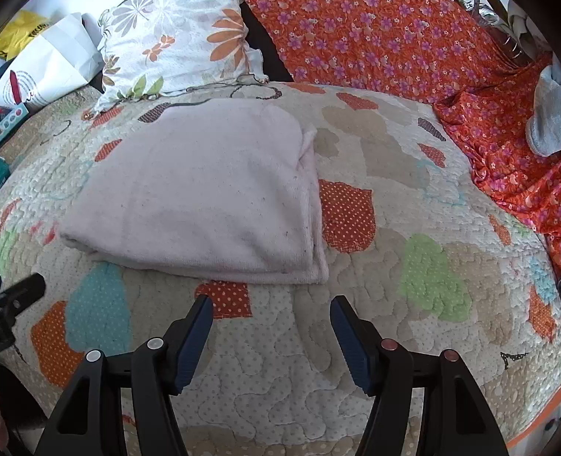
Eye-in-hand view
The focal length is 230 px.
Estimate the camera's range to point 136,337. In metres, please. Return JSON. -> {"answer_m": 0.120}
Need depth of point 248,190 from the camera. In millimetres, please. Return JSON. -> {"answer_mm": 148}
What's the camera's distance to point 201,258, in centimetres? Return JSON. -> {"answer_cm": 13.5}
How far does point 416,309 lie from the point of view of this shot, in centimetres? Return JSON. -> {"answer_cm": 14.7}
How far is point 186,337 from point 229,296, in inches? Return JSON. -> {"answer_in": 2.9}
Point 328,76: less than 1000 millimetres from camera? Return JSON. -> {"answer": true}
